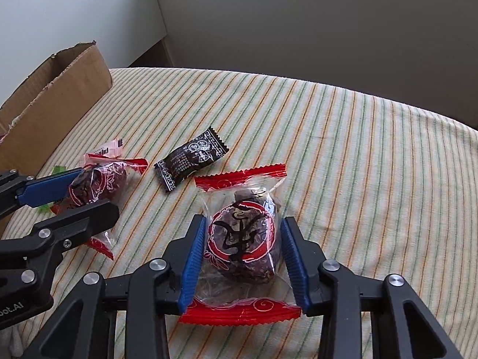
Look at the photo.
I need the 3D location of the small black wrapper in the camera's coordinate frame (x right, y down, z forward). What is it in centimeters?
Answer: [-2.3, -1.0, 15.1]
